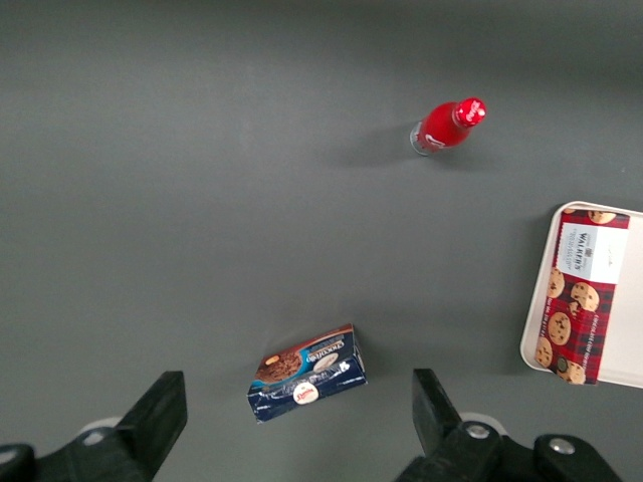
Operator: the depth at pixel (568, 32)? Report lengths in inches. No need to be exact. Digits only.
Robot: 22
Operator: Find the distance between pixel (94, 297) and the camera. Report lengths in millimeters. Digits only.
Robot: 613
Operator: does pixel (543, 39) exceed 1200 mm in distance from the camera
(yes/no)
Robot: no
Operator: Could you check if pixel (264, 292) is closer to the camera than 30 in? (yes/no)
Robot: yes
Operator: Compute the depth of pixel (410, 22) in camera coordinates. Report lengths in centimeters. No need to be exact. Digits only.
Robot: 55
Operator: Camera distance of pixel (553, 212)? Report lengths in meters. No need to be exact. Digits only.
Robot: 0.58
